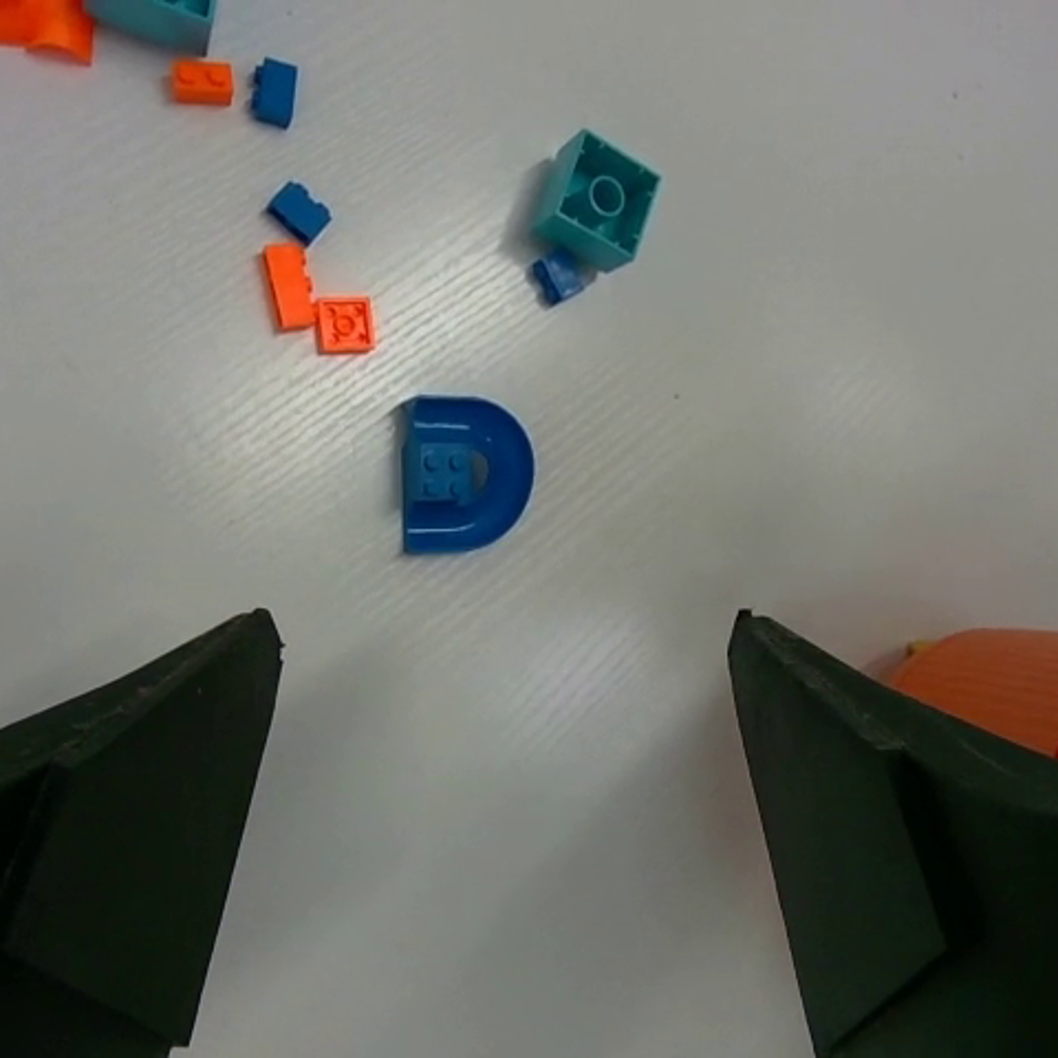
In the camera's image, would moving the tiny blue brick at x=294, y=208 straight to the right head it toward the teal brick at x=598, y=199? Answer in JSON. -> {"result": "yes"}
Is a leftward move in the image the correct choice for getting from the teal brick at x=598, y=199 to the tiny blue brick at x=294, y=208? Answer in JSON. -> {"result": "yes"}
